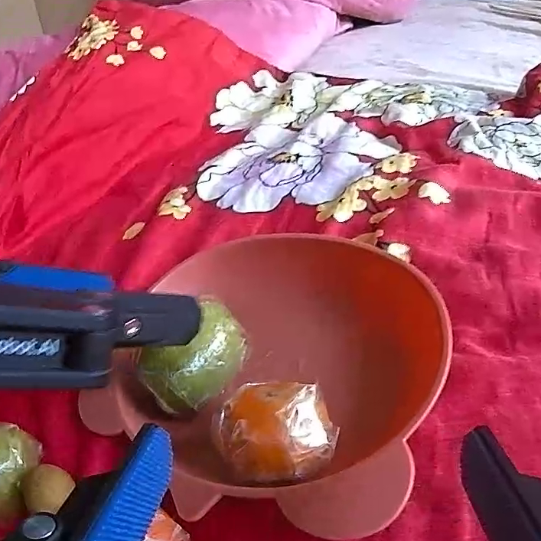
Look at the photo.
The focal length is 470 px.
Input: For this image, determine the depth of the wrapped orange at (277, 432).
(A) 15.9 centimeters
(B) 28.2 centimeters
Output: A
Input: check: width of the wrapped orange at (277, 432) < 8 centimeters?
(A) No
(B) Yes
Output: B
